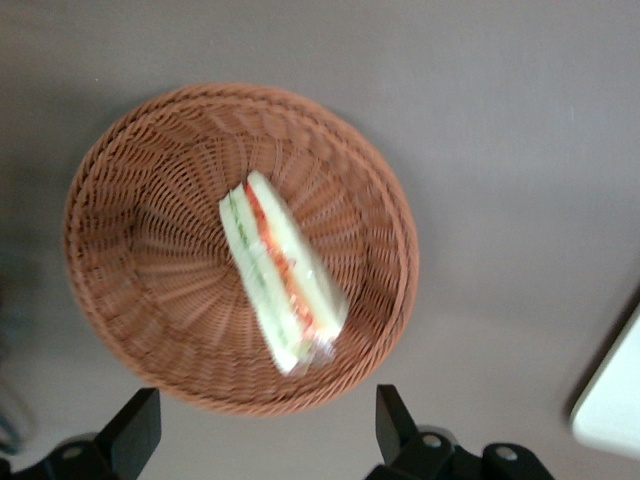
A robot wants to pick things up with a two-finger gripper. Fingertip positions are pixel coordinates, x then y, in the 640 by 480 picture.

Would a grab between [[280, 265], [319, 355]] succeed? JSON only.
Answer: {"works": false, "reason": "slips"}

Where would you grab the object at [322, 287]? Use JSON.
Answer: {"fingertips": [[241, 319], [335, 261]]}

